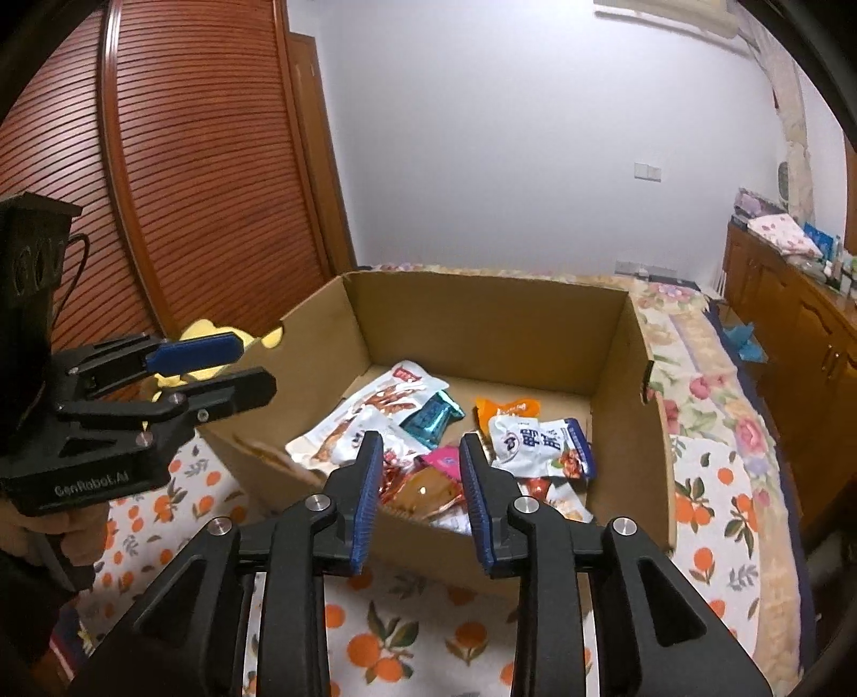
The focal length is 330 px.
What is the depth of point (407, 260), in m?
2.24
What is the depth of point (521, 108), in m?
1.38
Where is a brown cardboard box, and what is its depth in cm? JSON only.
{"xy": [481, 282], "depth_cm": 30.5}
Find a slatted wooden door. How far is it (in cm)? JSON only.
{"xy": [188, 161], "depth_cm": 61.9}
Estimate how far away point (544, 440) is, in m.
0.24
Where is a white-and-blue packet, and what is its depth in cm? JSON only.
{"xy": [541, 445], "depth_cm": 24.0}
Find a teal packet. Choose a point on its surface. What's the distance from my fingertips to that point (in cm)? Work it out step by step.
Where the fingertips would meet: at (422, 446), depth ≈ 12.9 cm
Teal packet: at (431, 419), depth ≈ 30.9 cm
Forward = object depth - fingertip depth = 30.9 - 12.9 = 18.0 cm
Right of the fingertips ≈ 1.1 cm
Down from the fingertips ≈ 2.4 cm
Distance = √(forward² + right² + down²) = √(18.0² + 1.1² + 2.4²) = 18.2 cm
